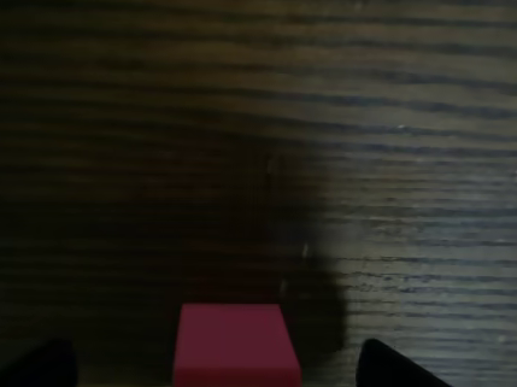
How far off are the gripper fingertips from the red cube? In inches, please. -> 0.7 inches.
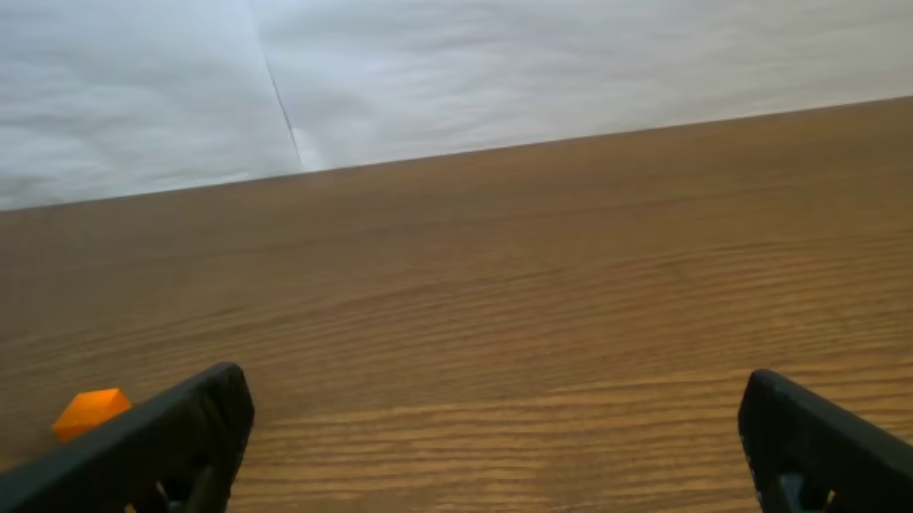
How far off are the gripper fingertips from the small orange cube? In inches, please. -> 12.9 inches.
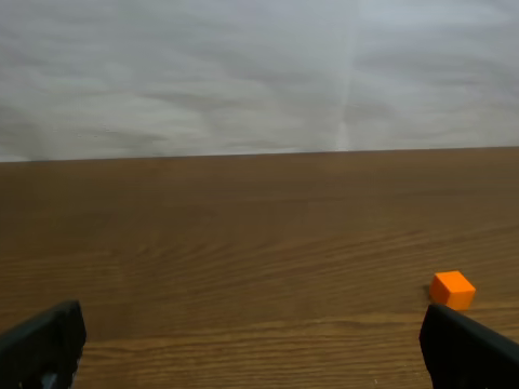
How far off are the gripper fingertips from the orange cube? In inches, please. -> 11.6 inches.
